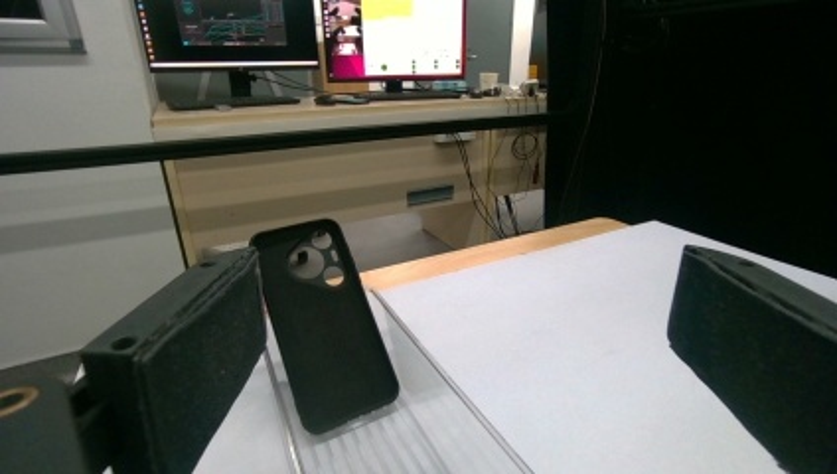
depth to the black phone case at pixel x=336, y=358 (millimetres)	336
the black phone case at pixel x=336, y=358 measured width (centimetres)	7.6
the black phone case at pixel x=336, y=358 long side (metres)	0.164
